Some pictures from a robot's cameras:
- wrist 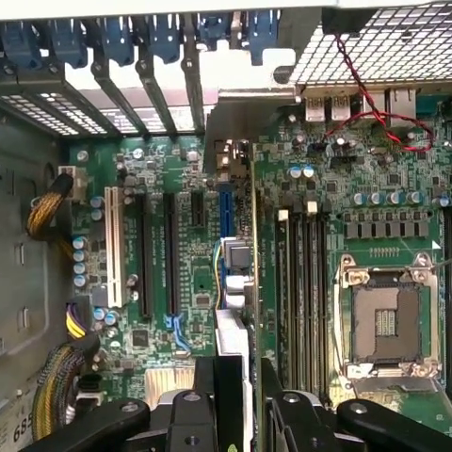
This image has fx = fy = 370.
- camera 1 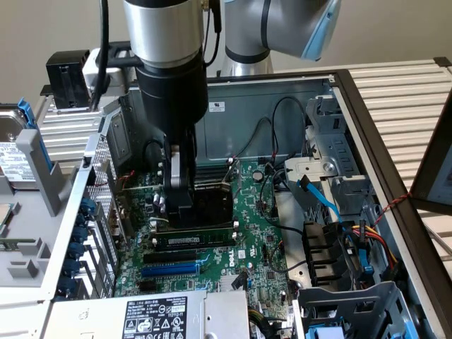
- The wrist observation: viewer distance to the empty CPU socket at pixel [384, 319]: 0.272 metres
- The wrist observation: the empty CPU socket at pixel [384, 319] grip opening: 0.048 metres
